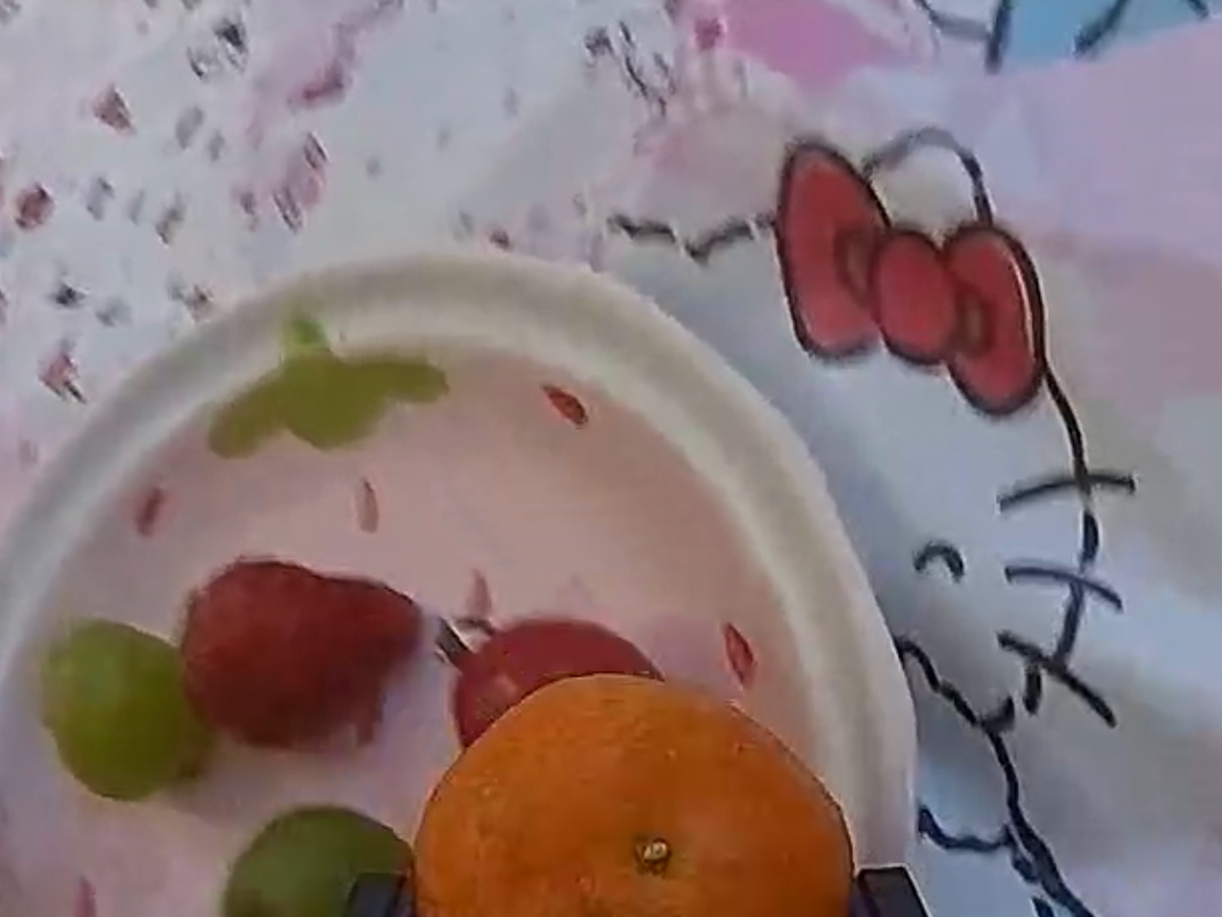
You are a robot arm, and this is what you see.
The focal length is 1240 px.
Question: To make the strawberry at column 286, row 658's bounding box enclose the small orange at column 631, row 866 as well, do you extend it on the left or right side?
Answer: right

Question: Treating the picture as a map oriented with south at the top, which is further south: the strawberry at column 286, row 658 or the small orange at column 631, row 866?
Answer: the strawberry

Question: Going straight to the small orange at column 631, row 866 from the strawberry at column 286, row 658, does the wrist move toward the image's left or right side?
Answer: right

